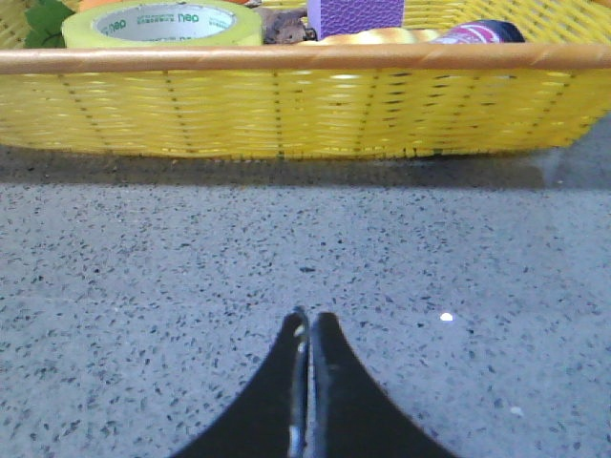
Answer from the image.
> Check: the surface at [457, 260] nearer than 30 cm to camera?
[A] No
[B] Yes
B
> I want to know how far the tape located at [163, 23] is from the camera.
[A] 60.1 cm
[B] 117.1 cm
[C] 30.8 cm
C
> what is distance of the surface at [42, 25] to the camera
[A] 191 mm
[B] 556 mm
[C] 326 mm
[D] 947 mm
C
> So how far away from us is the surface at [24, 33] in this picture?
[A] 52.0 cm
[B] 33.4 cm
B
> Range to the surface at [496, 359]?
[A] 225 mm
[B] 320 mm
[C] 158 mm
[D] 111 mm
C
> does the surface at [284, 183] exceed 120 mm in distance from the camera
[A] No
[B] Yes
B
